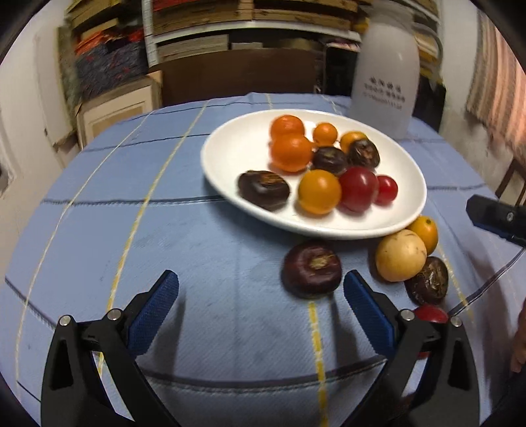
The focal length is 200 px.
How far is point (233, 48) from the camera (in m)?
0.801
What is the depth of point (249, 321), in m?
0.120
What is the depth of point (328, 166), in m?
0.199
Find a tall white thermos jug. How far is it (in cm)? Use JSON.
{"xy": [388, 67], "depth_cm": 22.9}
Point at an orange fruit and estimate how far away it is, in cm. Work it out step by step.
Location: (318, 190)
Opposite edges: (319, 169), (319, 214)
Apparent size = 214 − 169 = 45 px
True size ≈ 3.6 cm
Distance from the camera = focal length × true size ÷ apparent size = 200 × 3.6 ÷ 45 = 16.0 cm
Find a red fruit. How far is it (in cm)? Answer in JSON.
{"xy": [358, 183], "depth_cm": 15.2}
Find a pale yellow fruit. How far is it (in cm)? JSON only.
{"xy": [400, 254], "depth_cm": 11.5}
